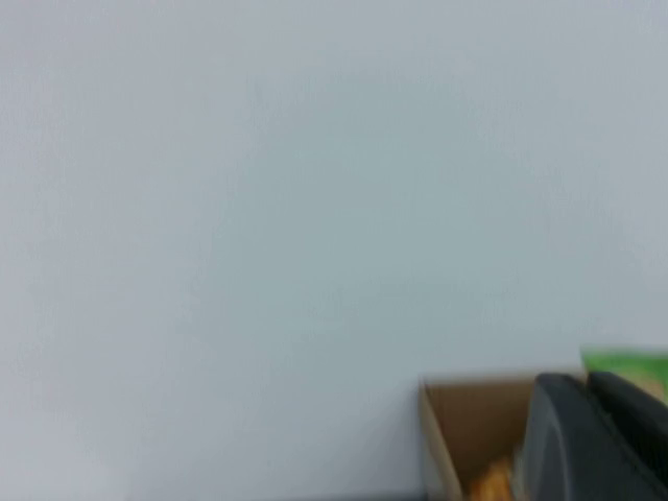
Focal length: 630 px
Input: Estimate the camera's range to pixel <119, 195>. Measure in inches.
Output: 23.8
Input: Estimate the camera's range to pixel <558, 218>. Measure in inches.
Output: 24.7
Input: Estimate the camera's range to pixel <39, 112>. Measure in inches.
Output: 22.9
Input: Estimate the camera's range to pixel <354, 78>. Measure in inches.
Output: 23.0
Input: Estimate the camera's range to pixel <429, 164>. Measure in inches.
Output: 23.9
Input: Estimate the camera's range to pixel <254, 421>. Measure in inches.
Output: 26.8
